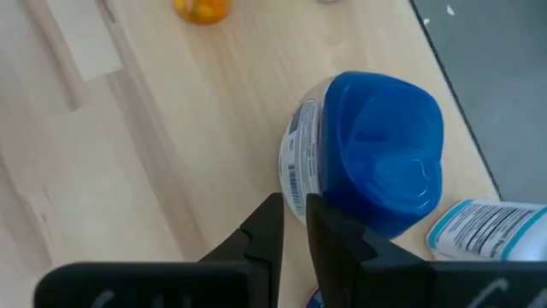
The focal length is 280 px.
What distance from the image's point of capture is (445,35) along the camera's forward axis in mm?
1158

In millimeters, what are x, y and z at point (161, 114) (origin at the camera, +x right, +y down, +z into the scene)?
(-63, -24, 160)

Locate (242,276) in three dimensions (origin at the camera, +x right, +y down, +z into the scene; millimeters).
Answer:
(-4, 15, 34)

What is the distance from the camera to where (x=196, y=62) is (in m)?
0.167

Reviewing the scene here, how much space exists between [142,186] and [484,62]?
1457 mm

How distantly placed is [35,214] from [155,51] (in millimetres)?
225

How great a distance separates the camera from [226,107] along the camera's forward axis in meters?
0.169

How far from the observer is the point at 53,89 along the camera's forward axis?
28.0cm

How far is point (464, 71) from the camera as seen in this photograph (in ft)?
3.804

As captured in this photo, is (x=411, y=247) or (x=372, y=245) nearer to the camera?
(x=372, y=245)

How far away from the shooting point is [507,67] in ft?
3.945

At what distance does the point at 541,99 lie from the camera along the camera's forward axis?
122.0cm

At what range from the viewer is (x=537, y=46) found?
1.238m

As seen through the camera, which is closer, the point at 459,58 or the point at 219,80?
the point at 219,80

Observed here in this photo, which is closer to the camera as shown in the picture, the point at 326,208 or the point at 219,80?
the point at 326,208

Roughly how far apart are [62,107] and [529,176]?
1620 millimetres

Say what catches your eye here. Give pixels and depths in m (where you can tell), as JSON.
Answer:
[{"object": "cap", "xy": [385, 154], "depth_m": 0.093}, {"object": "shelf board", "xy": [171, 154]}]

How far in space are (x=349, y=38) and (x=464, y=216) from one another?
0.460 ft
